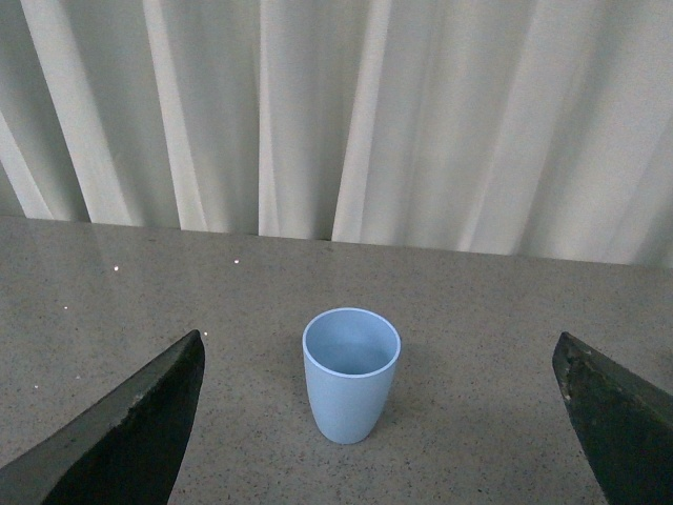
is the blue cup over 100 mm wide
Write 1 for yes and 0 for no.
0
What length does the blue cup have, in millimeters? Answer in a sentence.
It comes to about 117 mm.
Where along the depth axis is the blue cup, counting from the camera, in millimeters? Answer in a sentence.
The blue cup sits about 384 mm away.
